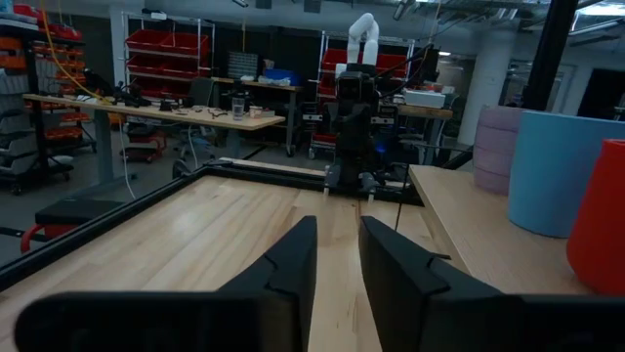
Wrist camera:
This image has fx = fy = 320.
Under 480 millimetres from my fingertips to the light-blue cup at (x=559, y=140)? Write 1 for yes and 0 for no. Answer: 1
